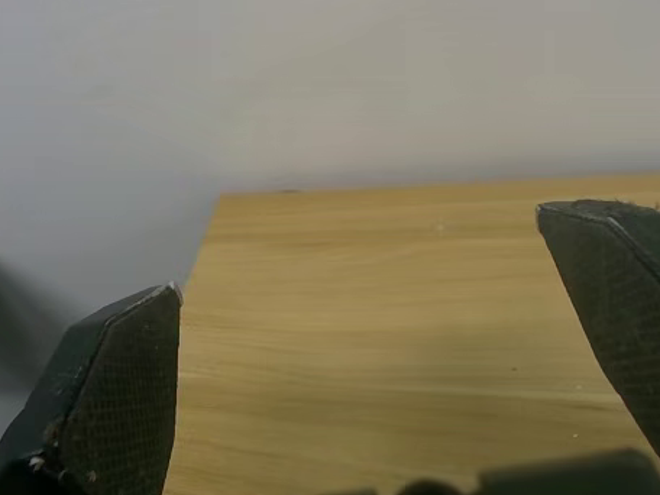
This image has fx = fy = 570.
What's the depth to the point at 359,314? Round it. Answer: It's about 24 centimetres away.
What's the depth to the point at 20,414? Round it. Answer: It's about 7 centimetres away.
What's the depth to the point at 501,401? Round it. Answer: It's about 20 centimetres away.
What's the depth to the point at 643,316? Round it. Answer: It's about 7 centimetres away.
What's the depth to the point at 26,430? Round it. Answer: It's about 6 centimetres away.
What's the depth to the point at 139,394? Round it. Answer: It's about 8 centimetres away.
